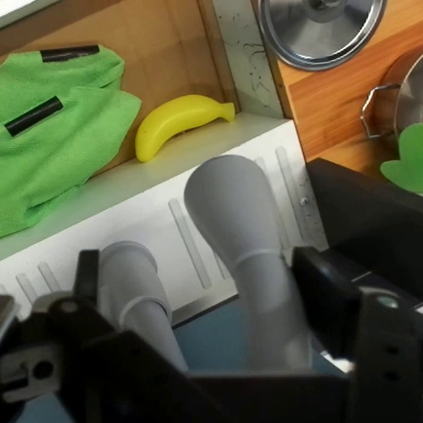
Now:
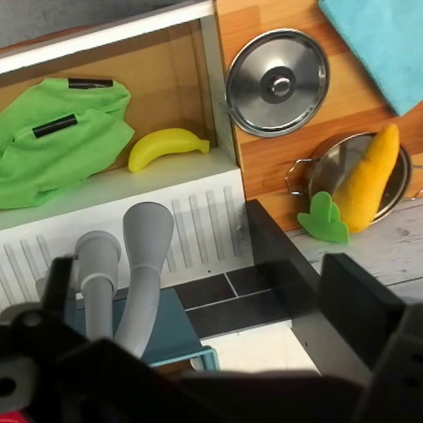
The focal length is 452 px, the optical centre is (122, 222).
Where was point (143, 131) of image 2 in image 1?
[147, 108]
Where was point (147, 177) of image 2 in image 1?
[164, 163]
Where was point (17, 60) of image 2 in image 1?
out of view
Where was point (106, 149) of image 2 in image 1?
[108, 132]
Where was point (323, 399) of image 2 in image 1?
on the gripper
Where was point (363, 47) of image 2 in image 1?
out of view
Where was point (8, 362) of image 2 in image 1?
on the gripper
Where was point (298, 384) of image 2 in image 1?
on the gripper
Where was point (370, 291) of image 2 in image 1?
on the gripper
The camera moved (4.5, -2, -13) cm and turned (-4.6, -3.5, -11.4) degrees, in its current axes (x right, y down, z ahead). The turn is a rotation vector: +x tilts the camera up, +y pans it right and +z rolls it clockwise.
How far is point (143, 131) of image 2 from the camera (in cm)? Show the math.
In image 1: (147, 108)
Lens distortion: small
Corrected for the turn = (147, 108) rotated by (4.6, 3.5, 11.4) degrees = (202, 78)
Parallax in x = 202 - 143 = 59 px
Pixels from centre = 202 - 122 = 80 px
Depth = (focal length * move right - pixels from centre * move ahead) / parallax = (452 * 4.5 - 80 * (-13)) / 59 = (2034 - (-1040)) / 59 = 3074 / 59 = 52.1 cm
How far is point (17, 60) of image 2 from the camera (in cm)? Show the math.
In image 1: out of view, so can't triangulate
Depth ~ 41.4 cm
